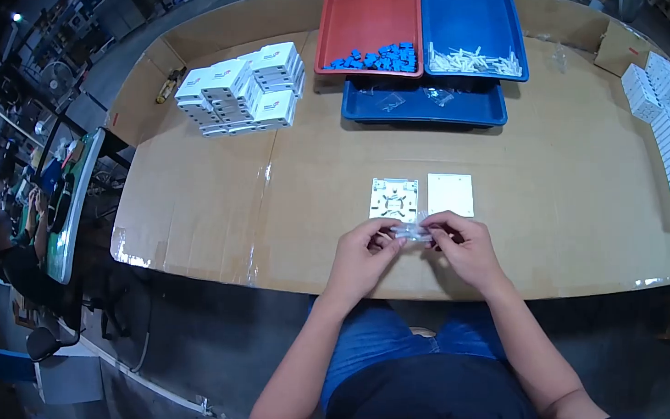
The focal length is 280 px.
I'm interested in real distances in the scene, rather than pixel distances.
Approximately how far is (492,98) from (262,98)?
0.544m

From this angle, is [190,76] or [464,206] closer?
[464,206]

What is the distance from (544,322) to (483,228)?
0.886 metres

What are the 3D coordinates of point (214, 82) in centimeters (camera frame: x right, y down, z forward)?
(-27.0, -27.4, 53.3)

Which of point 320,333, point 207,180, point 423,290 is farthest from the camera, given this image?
point 207,180

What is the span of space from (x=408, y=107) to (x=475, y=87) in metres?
0.176

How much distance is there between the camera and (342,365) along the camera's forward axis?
44.5 centimetres

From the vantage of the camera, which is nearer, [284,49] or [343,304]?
[343,304]

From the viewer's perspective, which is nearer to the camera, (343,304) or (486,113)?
(343,304)

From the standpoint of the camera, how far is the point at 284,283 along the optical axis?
1.715ft

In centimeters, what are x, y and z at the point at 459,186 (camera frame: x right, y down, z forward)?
(23.4, -4.6, 50.1)

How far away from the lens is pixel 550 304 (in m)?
0.804

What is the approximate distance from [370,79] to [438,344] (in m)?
0.584

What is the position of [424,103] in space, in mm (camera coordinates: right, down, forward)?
(191, -238, 578)

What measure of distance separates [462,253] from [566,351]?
116.5 centimetres

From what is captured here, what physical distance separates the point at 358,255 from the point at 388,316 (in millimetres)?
205

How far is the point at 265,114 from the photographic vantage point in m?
0.629

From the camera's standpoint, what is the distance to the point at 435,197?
50.3 cm

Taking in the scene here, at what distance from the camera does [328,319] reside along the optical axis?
36.6cm

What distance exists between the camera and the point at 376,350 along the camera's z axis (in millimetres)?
451

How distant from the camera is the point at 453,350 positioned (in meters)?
0.407

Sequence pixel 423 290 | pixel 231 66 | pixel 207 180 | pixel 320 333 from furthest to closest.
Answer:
pixel 207 180, pixel 231 66, pixel 423 290, pixel 320 333

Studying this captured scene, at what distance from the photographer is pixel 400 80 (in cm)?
60.0
